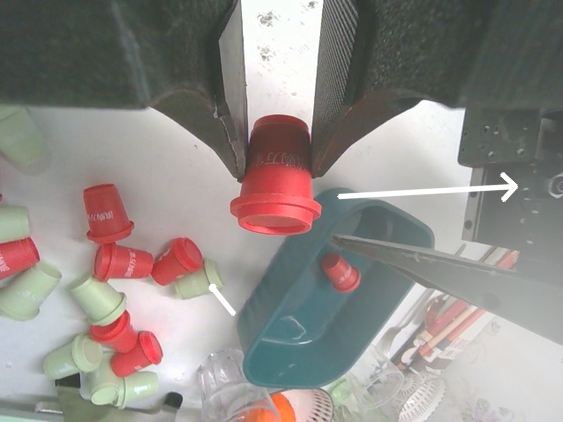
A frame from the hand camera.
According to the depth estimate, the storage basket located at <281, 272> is thirty-six centimetres from the camera.
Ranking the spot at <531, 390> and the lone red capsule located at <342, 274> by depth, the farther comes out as the spot at <531, 390>.
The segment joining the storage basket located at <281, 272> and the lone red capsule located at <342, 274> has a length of nine centimetres.
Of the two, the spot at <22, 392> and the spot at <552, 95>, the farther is the spot at <22, 392>.
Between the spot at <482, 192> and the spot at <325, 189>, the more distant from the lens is the spot at <325, 189>.
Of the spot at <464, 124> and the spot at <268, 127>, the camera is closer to the spot at <268, 127>.
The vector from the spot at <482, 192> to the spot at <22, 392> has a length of forty-four centimetres.
